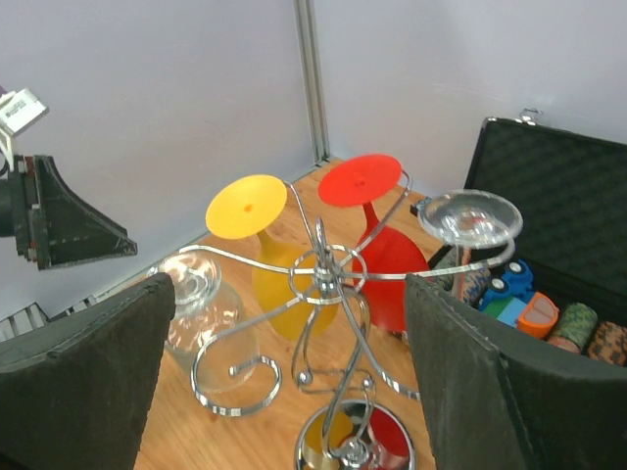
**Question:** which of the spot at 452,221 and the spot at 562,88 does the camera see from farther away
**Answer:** spot at 562,88

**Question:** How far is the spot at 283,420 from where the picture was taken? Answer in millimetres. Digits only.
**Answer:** 560

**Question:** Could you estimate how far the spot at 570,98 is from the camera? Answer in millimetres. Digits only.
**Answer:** 603

